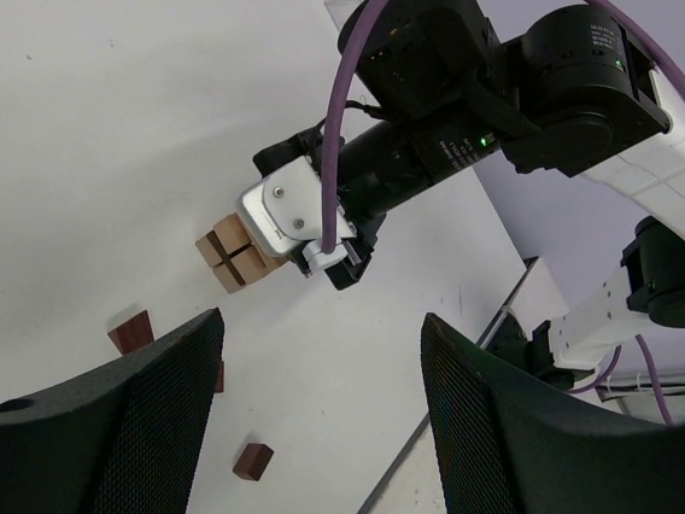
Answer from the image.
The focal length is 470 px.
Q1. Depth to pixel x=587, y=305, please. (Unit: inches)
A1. About 20.9 in.

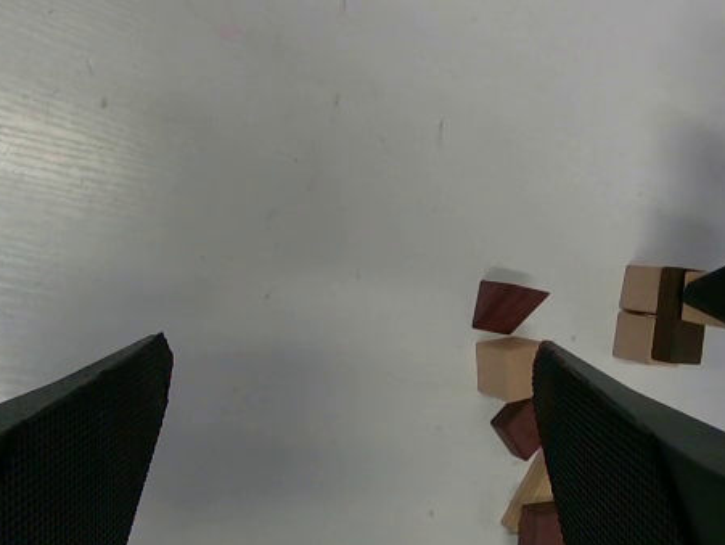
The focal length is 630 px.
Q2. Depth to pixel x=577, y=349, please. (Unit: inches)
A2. About 16.0 in.

